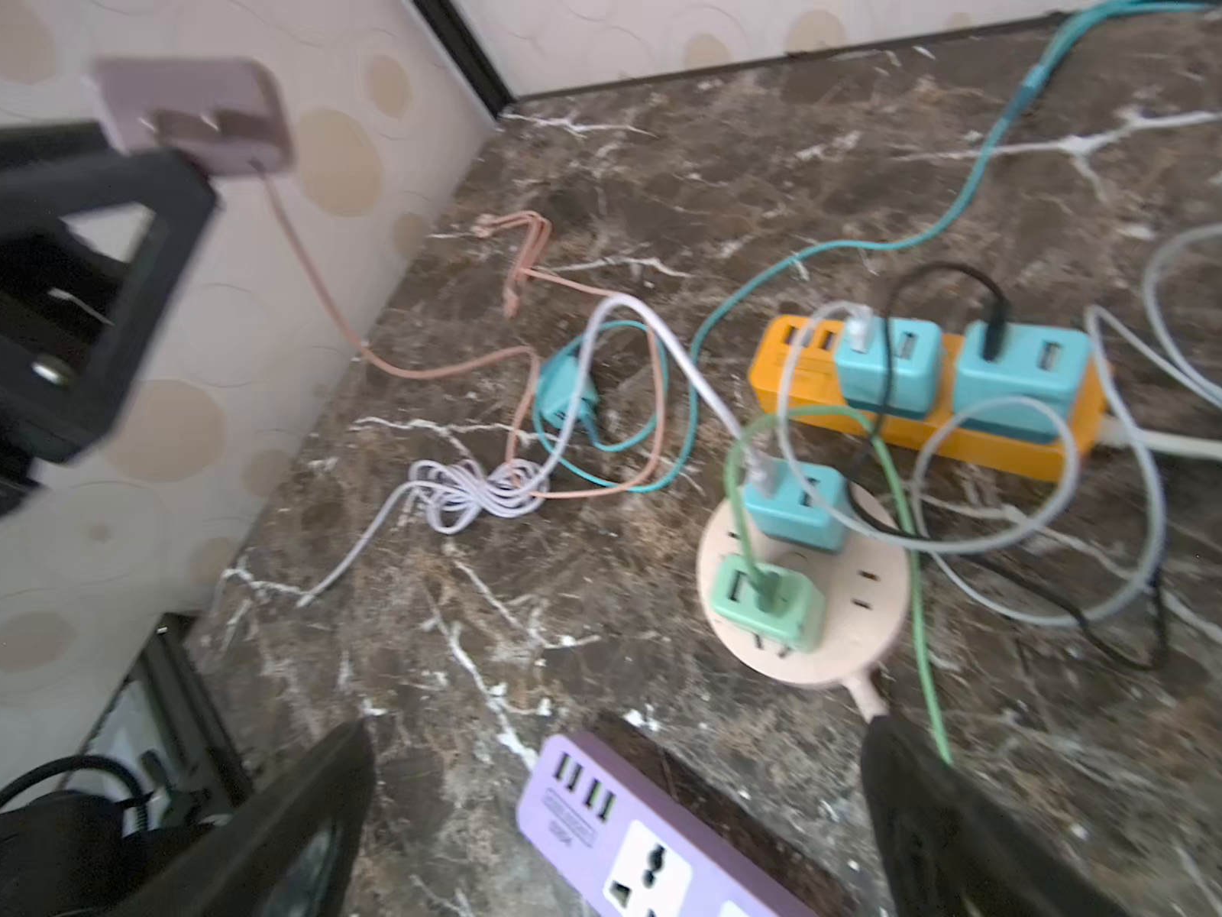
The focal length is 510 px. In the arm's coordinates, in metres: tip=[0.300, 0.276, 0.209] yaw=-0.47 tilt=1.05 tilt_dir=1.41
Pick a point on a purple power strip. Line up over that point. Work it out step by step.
Purple power strip: pixel (645, 861)
Where the gripper would land: (806, 748)
Gap right in the picture ~ -0.074 m
Gap up in the picture ~ -0.042 m
Picture right, in the arm's axes = (cos(yaw), sin(yaw)) = (cos(-0.47), sin(-0.47)) = (0.892, -0.453)
Picture up, in the arm's axes = (-sin(yaw), cos(yaw)) = (0.453, 0.892)
Move = gap right * picture right + gap up * picture up = -0.074 * (0.892, -0.453) + (-0.042) * (0.453, 0.892) = (-0.085, -0.004) m
New position = tip + move = (0.300, 0.276) + (-0.085, -0.004) = (0.215, 0.272) m
Length of the move = sqrt((-0.085)**2 + (-0.004)**2) = 0.085 m
Lined up before moving (within 0.02 m)? 0.085 >= 0.02, so no
